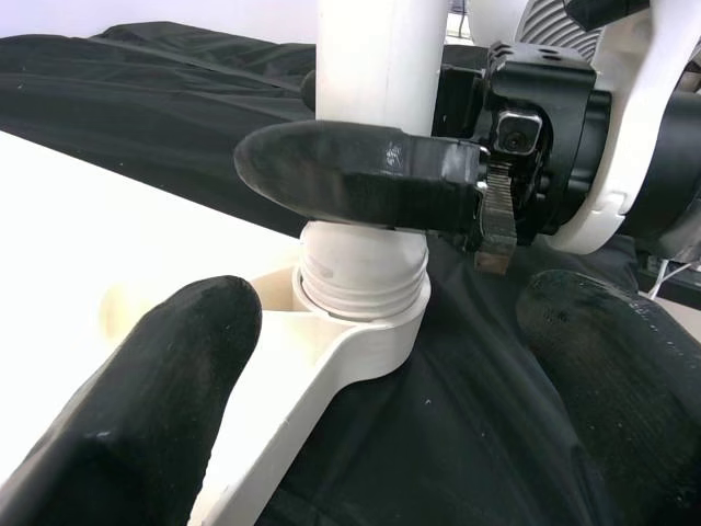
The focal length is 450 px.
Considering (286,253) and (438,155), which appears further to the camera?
(286,253)

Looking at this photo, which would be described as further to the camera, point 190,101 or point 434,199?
point 190,101

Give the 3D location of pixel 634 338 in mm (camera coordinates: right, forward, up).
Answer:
(42, 68, -12)

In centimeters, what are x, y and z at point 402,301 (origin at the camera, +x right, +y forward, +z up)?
(1.8, 16.8, -1.5)

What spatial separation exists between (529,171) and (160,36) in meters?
0.543

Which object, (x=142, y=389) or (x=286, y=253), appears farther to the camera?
(x=286, y=253)

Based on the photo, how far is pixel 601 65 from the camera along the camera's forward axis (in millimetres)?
124

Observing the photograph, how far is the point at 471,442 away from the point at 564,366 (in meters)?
0.099

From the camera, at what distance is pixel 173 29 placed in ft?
1.799

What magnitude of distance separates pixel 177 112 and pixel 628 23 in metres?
0.349

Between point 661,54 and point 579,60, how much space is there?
22 mm

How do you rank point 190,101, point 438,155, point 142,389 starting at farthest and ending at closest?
point 190,101 → point 438,155 → point 142,389

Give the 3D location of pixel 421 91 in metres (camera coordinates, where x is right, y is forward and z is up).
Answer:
(0.018, 0.120, 0.046)

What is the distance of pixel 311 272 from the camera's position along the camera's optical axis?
169 mm

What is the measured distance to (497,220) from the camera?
107 millimetres

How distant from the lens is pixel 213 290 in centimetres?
8.4

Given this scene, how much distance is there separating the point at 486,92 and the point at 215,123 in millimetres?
292

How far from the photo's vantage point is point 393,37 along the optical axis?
112 mm

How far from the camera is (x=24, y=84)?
388 millimetres

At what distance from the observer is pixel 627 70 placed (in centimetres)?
11.3

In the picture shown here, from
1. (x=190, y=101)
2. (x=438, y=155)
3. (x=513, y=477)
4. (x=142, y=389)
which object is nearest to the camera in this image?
(x=142, y=389)

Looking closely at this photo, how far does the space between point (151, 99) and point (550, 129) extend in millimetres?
373

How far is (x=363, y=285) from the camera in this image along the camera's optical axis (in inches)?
6.34
